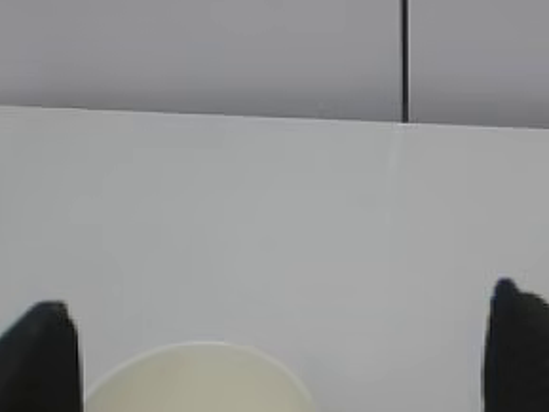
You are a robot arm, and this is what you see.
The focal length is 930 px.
Prompt: What's the camera depth reading for the spot at (133,29)?
Response: Approx. 0.573 metres.

Prompt: What's the camera depth reading for the spot at (515,42)?
Response: Approx. 0.527 metres.

Prompt: What's the camera depth reading for the spot at (316,128)?
Response: Approx. 0.554 metres.

Prompt: What's the camera depth reading for the spot at (202,245)?
Response: Approx. 0.464 metres.

Prompt: What's the camera depth reading for the spot at (352,232)?
Response: Approx. 0.464 metres.

Prompt: What's the camera depth reading for the spot at (468,274)?
Response: Approx. 0.429 metres.

Prompt: Estimate the distance between the camera and the spot at (529,384).
Response: Approx. 0.108 metres.

